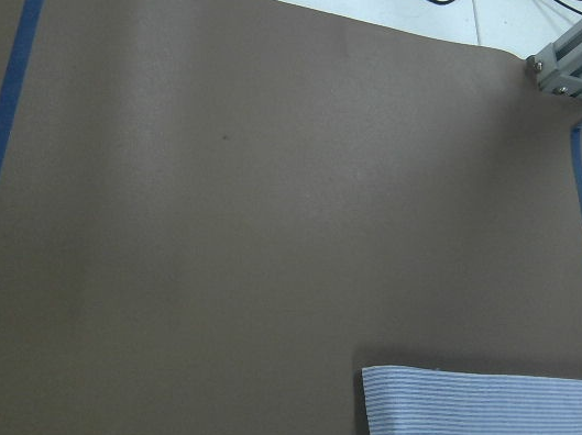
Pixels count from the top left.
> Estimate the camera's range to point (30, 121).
28.5 centimeters.
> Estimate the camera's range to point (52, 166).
28.1 centimeters.
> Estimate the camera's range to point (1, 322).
25.0 centimeters.
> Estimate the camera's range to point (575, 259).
36.2 centimeters.
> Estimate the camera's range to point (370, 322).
30.3 centimeters.
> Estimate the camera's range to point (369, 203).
33.0 centimeters.
